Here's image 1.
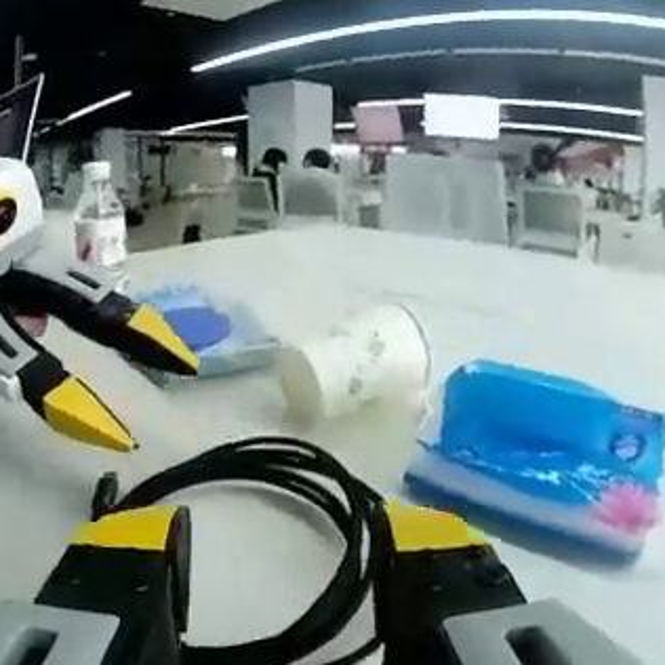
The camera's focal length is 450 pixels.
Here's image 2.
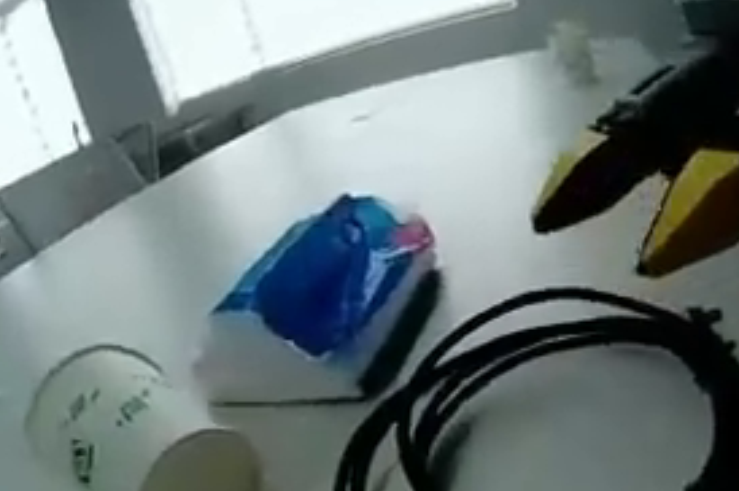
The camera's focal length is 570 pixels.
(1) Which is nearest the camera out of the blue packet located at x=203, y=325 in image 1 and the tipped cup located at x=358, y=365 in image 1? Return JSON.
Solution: {"value": "tipped cup"}
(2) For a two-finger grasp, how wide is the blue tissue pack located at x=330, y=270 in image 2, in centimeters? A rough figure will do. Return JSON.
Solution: {"value_cm": 9}
